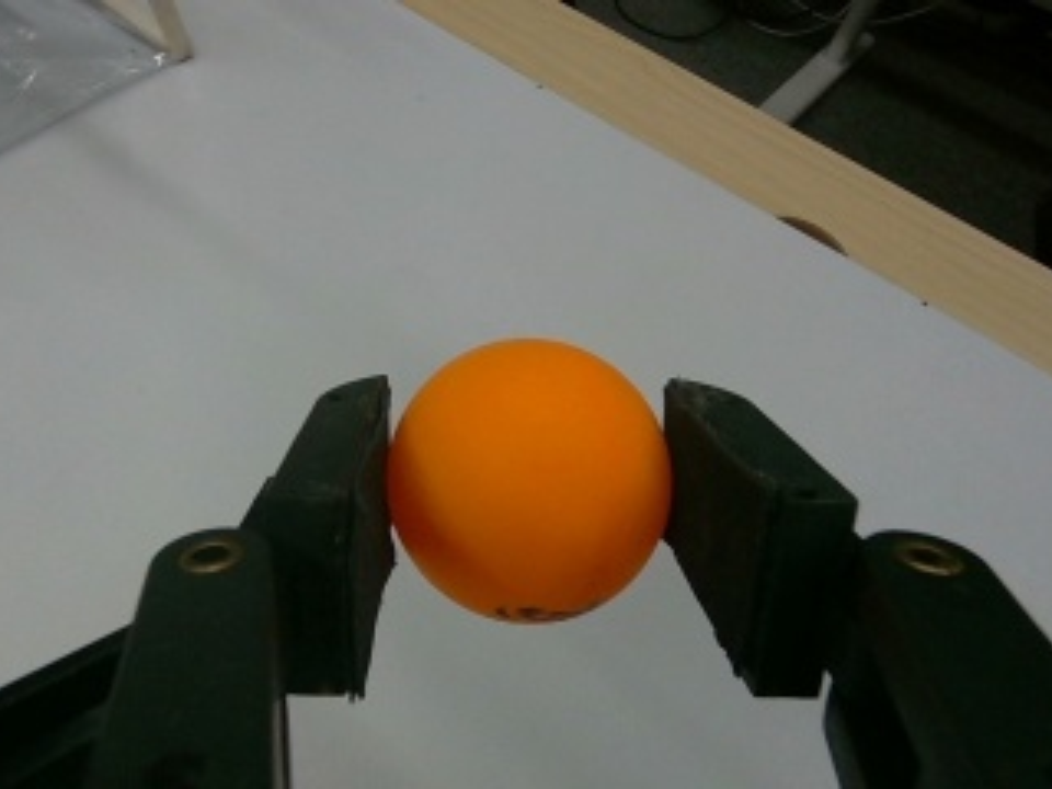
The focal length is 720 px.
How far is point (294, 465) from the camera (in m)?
0.079
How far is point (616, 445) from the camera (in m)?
0.085
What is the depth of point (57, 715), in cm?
6.3
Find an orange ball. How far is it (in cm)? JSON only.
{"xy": [534, 481], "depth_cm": 8.1}
